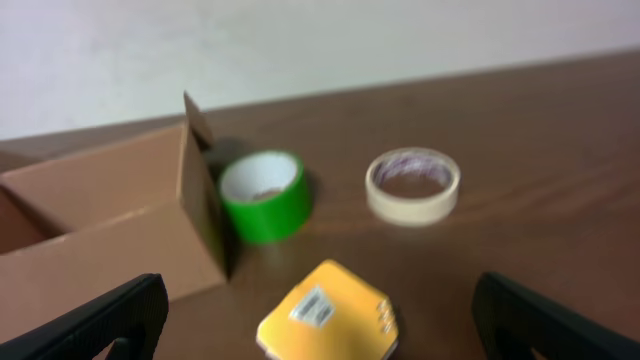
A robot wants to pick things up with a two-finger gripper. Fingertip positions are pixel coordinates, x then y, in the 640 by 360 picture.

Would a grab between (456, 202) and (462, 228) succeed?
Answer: No

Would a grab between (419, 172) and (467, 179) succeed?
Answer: No

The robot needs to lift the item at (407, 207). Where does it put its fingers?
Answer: [[435, 190], [467, 190]]

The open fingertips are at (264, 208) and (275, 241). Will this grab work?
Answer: Yes

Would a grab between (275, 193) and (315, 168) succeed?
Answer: Yes

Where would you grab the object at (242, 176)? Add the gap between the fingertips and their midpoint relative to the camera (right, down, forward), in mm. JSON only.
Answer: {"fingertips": [[274, 192], [330, 188]], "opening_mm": 60, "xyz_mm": [-16, 12, 339]}

